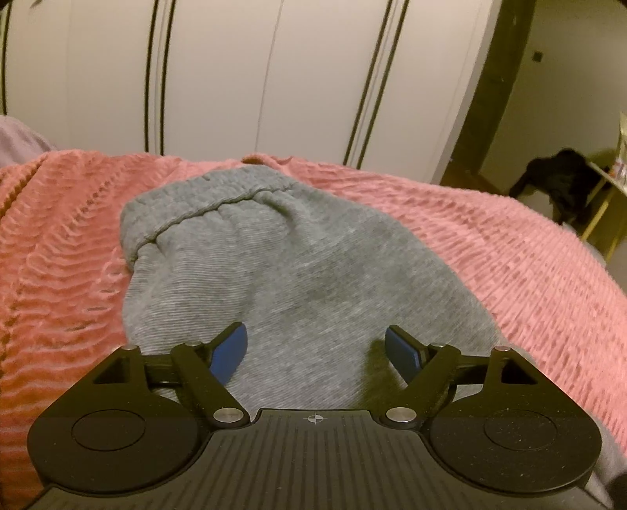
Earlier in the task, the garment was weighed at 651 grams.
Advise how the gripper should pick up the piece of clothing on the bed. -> Pinch a raised fold and lift gently.
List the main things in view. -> A grey garment on a pink ribbed blanket, pale cabinet-like panels, a dark item by a piece of furniture in the background, and the black gripper.
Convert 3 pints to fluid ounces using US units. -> 48 US fluid ounces
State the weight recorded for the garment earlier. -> The garment's recorded weight was 651 grams.
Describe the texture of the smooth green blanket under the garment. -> The blanket is not smooth and green; it is pink and has a ribbed, plush-looking texture.
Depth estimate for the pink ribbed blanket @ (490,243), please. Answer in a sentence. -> From the viewpoint of this photo, the pink ribbed blanket @ (490,243) is 33.8 cm away.
